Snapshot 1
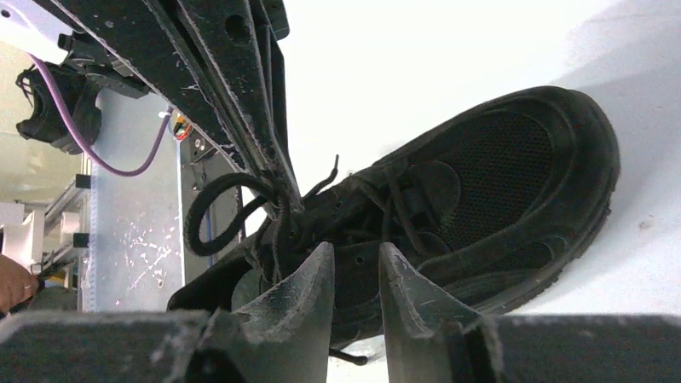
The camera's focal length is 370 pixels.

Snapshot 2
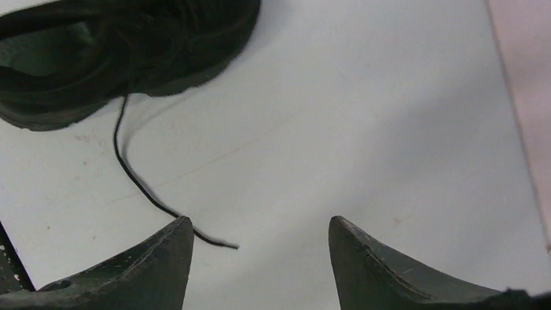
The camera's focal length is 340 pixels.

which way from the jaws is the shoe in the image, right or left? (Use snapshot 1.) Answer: right
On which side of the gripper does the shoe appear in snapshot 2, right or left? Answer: left
